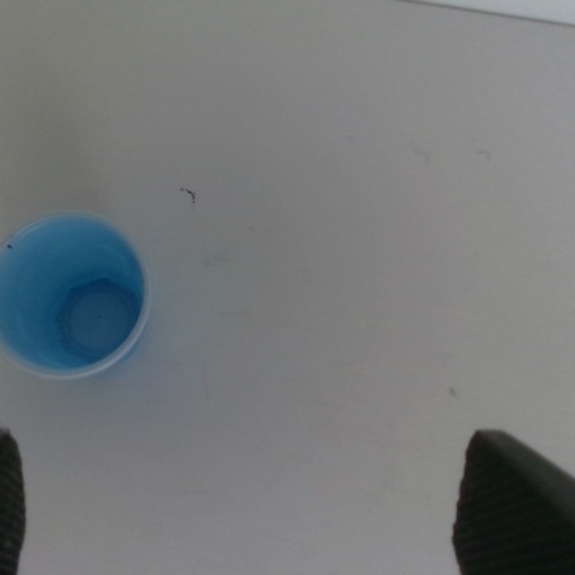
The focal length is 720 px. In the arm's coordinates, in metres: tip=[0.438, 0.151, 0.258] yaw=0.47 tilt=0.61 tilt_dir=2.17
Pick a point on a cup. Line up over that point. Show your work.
Cup: pixel (66, 296)
Spot straight below the gripper: (263, 475)
Error right in the picture ≈ -0.101 m
Error up in the picture ≈ 0.090 m
Picture right, in the arm's axes = (cos(yaw), sin(yaw)) = (cos(0.47), sin(0.47)) = (0.892, 0.453)
Picture up, in the arm's axes = (-sin(yaw), cos(yaw)) = (-0.453, 0.892)
Move = error right · picture right + error up · picture up = -0.101 · (0.892, 0.453) + 0.090 · (-0.453, 0.892) = (-0.131, 0.035) m
New position = tip + move = (0.438, 0.151) + (-0.131, 0.035) = (0.307, 0.186) m
Length of the move = √((-0.131)² + 0.035²) = 0.136 m
Lined up to begin with (within 0.02 m)? 0.136 ≥ 0.02, so no
